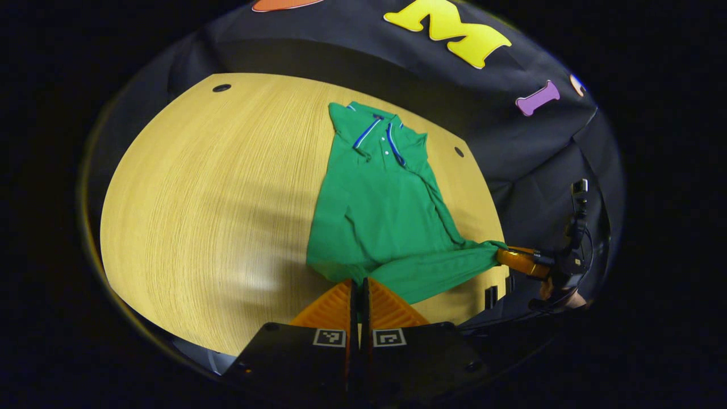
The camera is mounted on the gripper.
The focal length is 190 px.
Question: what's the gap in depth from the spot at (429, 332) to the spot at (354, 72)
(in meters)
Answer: ~0.297 m

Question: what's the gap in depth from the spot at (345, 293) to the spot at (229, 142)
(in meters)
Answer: ~0.125 m

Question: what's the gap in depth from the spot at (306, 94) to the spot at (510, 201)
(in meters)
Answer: ~0.304 m

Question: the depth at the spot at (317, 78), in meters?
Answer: ~0.374 m

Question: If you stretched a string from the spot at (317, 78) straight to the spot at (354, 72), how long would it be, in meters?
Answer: ~0.108 m

